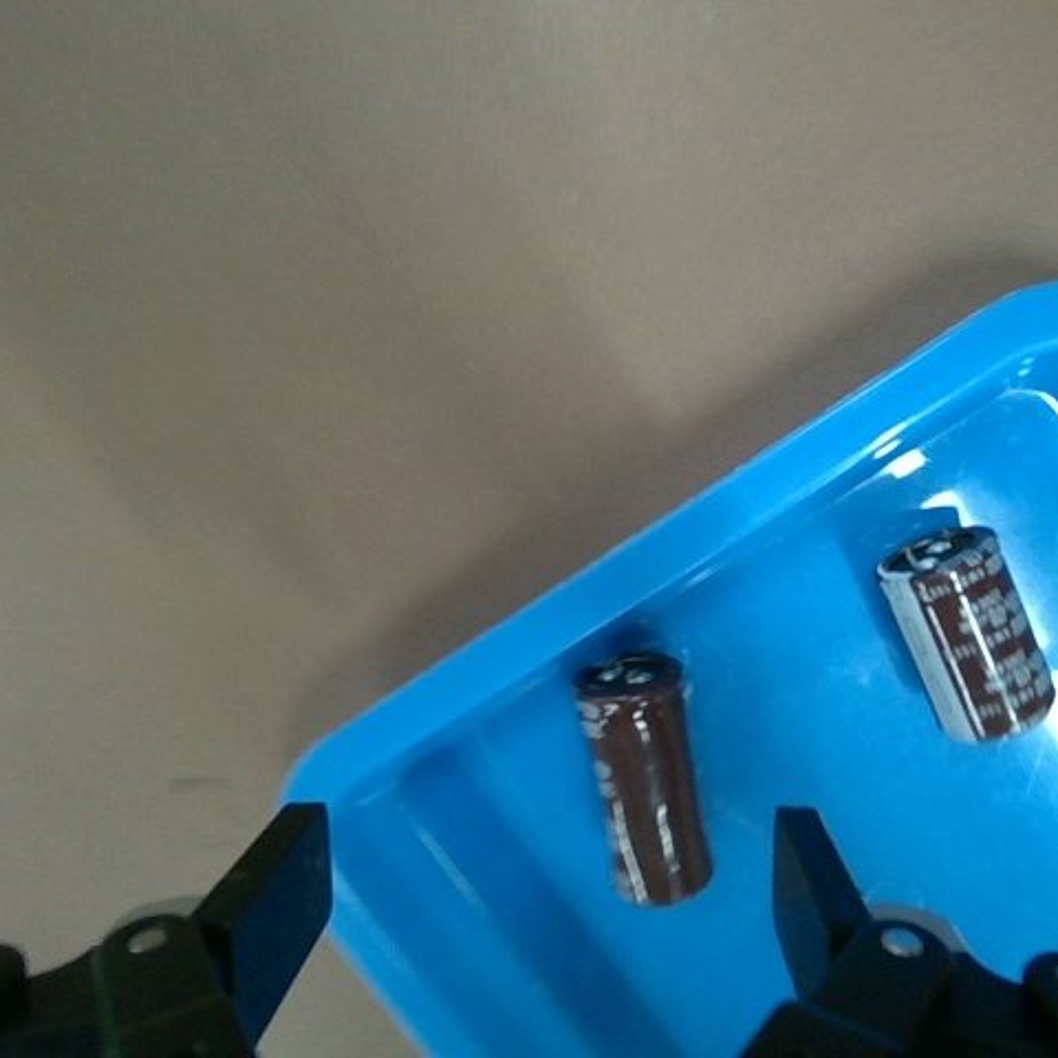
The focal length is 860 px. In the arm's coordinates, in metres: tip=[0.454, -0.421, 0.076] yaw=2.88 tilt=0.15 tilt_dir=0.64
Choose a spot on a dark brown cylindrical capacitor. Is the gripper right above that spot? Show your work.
Dark brown cylindrical capacitor: at (640, 770)
Spot straight below the gripper: (584, 737)
Error right in the picture ≈ 0.015 m
Error up in the picture ≈ -0.008 m
Picture right, in the arm's axes = (cos(yaw), sin(yaw)) = (cos(2.88), sin(2.88)) = (-0.966, 0.259)
Picture up, in the arm's axes = (-sin(yaw), cos(yaw)) = (-0.259, -0.966)
Move = error right × picture right + error up × picture up = 0.015 × (-0.966, 0.259) + (-0.008) × (-0.259, -0.966) = (-0.012, 0.012) m
Target = tip + move = (0.454, -0.421) + (-0.012, 0.012) = (0.442, -0.409) m
Distance to move = √((-0.012)² + 0.012²) = 0.017 m
Lined up (within 0.02 m)? 0.017 < 0.02, so yes
